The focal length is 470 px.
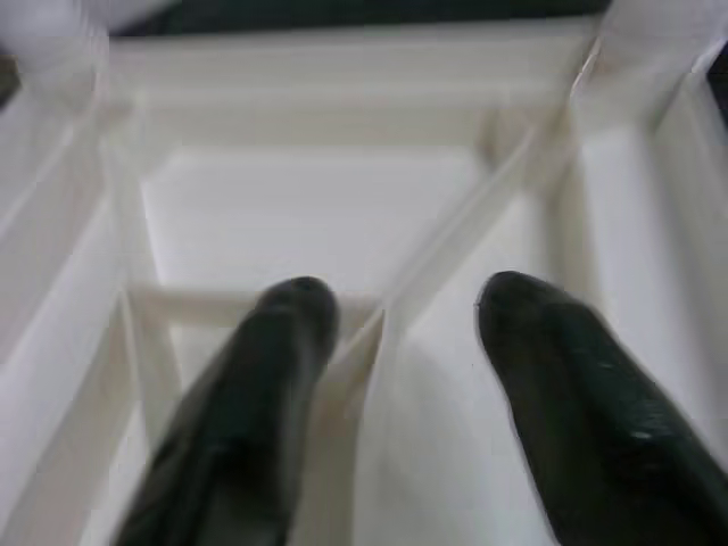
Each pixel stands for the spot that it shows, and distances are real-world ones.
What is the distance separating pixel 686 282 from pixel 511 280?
8.2 cm

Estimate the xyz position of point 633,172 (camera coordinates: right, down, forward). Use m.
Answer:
(0.092, -0.035, 0.158)

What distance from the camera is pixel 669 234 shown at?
14.6cm

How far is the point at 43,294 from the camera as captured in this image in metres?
0.169

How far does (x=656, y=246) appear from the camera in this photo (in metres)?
0.144

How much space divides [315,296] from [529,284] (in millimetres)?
41

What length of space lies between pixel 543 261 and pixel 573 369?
94 mm

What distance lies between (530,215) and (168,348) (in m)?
0.130

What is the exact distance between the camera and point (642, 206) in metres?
0.152

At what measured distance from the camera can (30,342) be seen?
159 millimetres

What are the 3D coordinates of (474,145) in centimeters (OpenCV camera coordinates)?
(4.1, -4.8, 17.5)

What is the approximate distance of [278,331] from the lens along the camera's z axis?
0.075 metres

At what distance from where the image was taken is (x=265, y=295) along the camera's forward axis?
9.2 cm

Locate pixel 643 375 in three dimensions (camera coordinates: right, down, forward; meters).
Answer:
(0.038, 0.014, 0.063)

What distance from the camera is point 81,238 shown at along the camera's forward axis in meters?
0.183

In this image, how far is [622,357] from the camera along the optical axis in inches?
2.56
